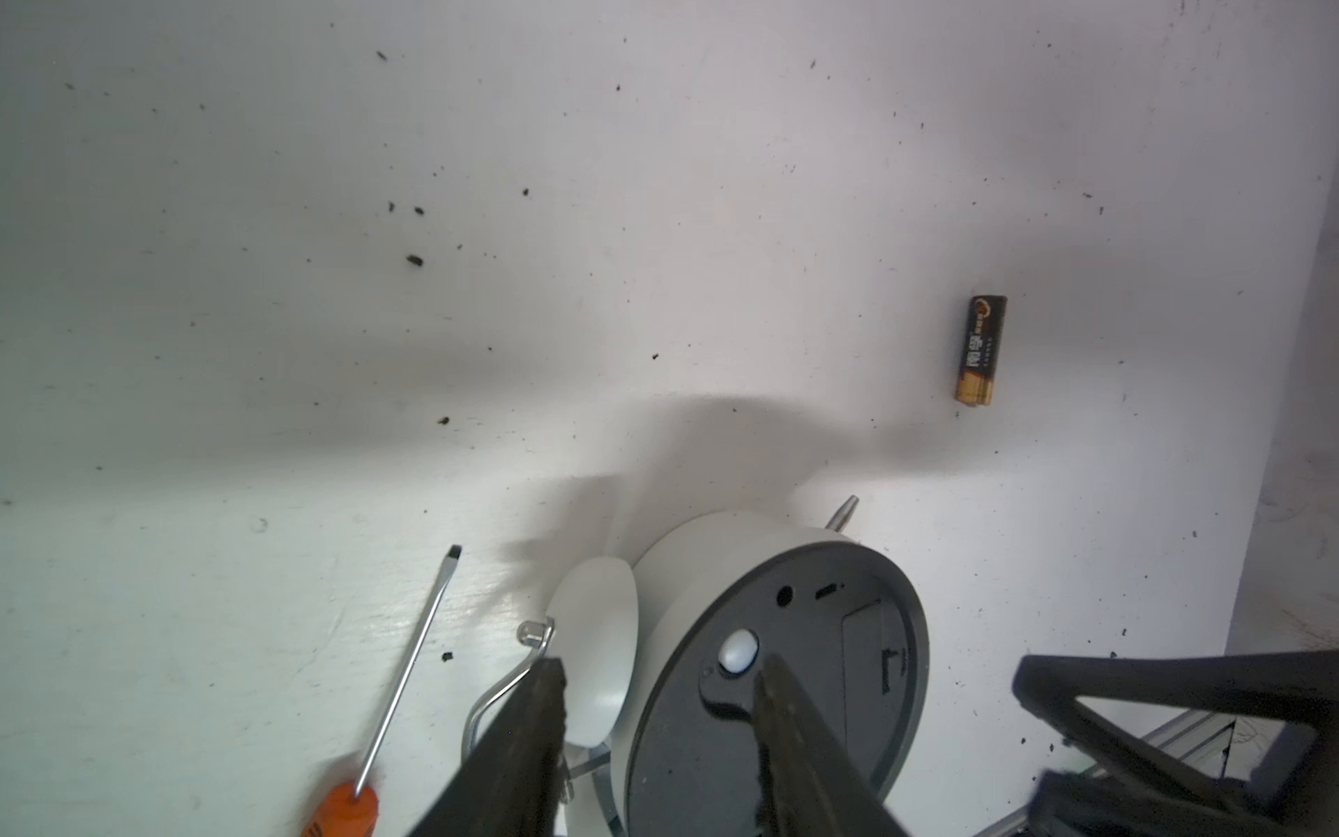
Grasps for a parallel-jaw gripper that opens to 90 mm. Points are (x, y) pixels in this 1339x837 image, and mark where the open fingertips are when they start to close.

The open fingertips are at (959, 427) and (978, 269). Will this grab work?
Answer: Yes

